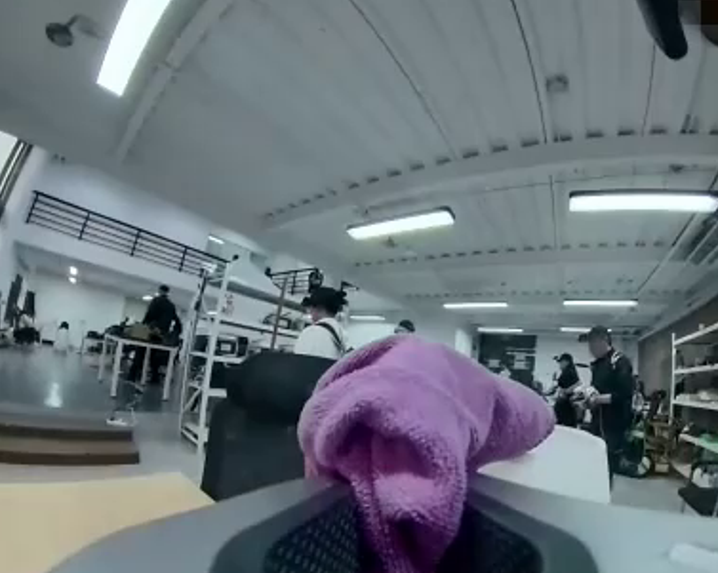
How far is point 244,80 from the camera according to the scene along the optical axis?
179.6cm

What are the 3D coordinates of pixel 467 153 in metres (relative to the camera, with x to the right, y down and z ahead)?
(0.869, -1.129, 2.197)

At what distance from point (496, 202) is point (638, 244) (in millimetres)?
2106

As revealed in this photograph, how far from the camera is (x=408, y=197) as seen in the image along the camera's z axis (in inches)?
114.60

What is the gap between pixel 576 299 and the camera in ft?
13.183

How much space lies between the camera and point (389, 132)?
7.075 feet

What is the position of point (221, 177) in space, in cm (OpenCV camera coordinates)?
(-151.9, -121.9, 302.6)

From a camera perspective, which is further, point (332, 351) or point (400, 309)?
point (400, 309)

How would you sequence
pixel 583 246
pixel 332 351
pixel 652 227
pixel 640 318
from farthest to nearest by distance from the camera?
pixel 640 318 → pixel 583 246 → pixel 652 227 → pixel 332 351

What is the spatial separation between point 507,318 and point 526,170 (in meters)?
3.335

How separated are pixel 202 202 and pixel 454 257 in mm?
3448

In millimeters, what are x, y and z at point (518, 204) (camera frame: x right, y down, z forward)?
(1604, -879, 2639)

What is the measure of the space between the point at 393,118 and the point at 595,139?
59.20 inches

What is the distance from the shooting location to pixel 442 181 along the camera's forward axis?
235.0 centimetres

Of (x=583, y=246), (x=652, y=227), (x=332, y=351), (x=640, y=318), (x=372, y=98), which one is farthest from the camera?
(x=640, y=318)

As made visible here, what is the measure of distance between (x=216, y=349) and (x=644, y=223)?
4890mm

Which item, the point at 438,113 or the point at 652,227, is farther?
the point at 652,227

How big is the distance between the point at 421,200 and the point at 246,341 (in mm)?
2536

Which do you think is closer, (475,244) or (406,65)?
(406,65)

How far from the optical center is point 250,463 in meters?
0.602

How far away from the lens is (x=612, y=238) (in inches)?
107.56

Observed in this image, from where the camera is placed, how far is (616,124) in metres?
1.427

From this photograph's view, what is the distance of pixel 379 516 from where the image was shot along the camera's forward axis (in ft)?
0.240
